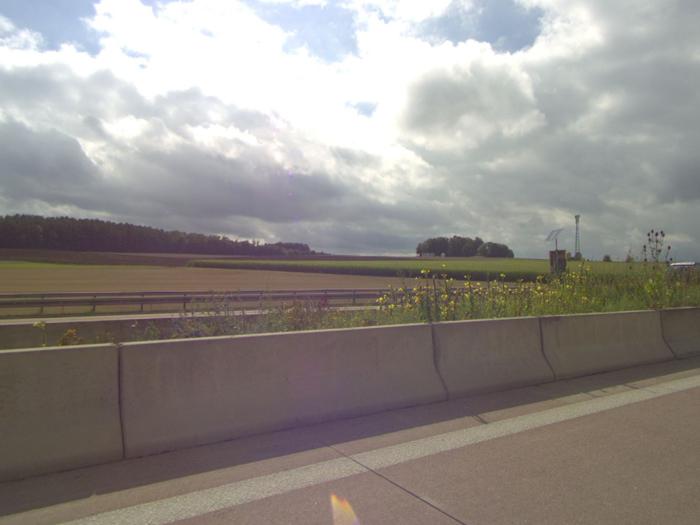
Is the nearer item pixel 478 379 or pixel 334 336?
pixel 334 336

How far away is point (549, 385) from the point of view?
21.1 ft

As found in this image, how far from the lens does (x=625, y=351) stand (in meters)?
8.28

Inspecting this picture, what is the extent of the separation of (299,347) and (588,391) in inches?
143

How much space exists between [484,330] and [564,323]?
168 centimetres

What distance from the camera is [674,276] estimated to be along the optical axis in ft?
37.7

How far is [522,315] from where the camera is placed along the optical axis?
6.93m

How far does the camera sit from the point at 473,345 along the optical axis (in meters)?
6.28

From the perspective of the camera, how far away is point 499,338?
21.7 ft

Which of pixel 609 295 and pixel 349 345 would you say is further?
pixel 609 295

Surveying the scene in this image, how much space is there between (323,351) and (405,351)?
1099 millimetres

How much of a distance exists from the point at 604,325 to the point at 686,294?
11.3 ft

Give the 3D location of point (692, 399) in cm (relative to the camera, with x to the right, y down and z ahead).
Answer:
(388, 150, 598)

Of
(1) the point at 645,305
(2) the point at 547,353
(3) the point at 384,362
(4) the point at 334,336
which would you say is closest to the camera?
(4) the point at 334,336

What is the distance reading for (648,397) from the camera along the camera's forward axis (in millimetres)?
6005

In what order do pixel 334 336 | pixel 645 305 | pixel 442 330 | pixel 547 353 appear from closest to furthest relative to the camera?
pixel 334 336 → pixel 442 330 → pixel 547 353 → pixel 645 305

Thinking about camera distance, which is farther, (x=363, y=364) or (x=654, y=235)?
(x=654, y=235)

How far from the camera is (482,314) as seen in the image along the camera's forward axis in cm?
753

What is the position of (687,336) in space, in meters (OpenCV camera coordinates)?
(6.24, 1.31, 9.79)

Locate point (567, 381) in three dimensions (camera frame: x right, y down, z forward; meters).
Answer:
(2.78, 1.47, 6.63)

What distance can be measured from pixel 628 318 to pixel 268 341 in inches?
267

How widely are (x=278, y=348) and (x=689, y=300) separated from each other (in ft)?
30.7

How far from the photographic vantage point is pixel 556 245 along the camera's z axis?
143 ft
